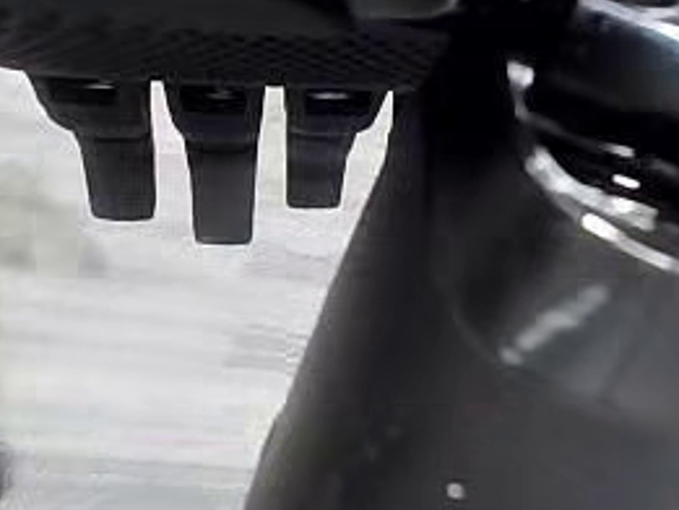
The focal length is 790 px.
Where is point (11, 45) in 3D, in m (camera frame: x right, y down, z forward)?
(-0.032, -0.020, 0.075)

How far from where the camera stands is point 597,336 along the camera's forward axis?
0.210 feet

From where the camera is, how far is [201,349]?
635 mm

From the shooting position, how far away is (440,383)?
0.232 feet

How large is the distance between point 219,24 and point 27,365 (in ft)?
1.860

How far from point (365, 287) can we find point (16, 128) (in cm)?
55.9

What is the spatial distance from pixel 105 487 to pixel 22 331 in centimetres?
13.5

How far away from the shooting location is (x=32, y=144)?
57.9 centimetres

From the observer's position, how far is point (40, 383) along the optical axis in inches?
22.98

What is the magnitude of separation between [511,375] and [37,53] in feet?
0.179

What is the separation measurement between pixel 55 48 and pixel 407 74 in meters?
0.035

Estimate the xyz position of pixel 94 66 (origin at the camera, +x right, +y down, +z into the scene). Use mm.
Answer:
(-26, -20, 81)

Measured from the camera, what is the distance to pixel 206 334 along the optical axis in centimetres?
63.7

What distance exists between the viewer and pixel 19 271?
57.6 cm

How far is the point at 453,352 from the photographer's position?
6.9 centimetres

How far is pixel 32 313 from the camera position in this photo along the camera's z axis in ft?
1.904

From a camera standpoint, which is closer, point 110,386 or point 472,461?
point 472,461

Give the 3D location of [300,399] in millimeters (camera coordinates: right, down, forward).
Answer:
(-4, 16, 87)
